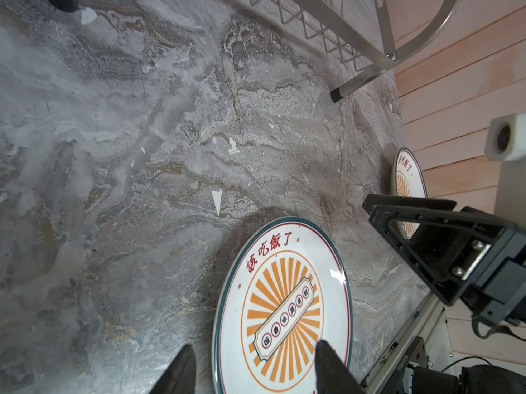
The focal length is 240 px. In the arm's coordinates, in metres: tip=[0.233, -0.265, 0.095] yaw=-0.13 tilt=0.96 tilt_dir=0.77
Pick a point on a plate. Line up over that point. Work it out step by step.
Plate: at (284, 307)
Going straight down, the gripper lands at: (172, 323)
Gap right in the picture ≈ 0.103 m
Gap up in the picture ≈ 0.000 m
Picture right, in the arm's axes = (cos(yaw), sin(yaw)) = (cos(-0.13), sin(-0.13)) = (0.992, -0.130)
Picture up, in the arm's axes = (-sin(yaw), cos(yaw)) = (0.130, 0.992)
Move = gap right × picture right + gap up × picture up = 0.103 × (0.992, -0.130) + 0.000 × (0.130, 0.992) = (0.102, -0.013) m
New position = tip + move = (0.233, -0.265) + (0.102, -0.013) = (0.335, -0.278) m
Distance to move = √(0.102² + (-0.013)²) = 0.103 m
Lined up to begin with (within 0.02 m)? 0.103 ≥ 0.02, so no
